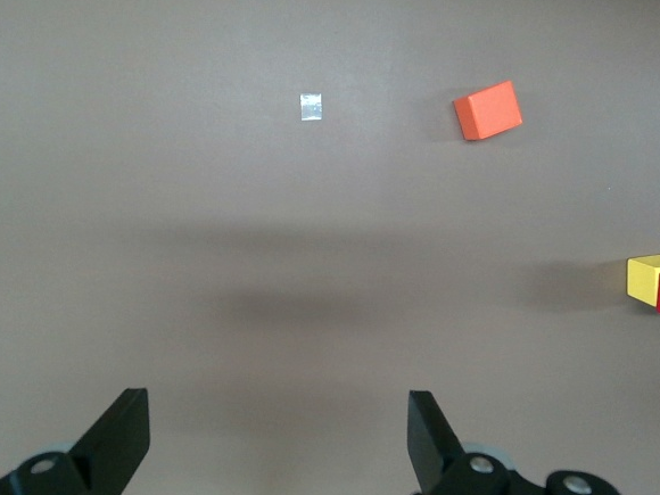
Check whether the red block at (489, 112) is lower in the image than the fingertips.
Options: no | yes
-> no
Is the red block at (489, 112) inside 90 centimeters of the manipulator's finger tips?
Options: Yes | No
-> Yes
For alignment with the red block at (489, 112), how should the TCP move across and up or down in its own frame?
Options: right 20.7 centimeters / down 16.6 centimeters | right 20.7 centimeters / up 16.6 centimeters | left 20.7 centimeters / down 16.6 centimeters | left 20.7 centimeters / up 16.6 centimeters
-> right 20.7 centimeters / up 16.6 centimeters
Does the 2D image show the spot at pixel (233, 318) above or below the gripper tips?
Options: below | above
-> above
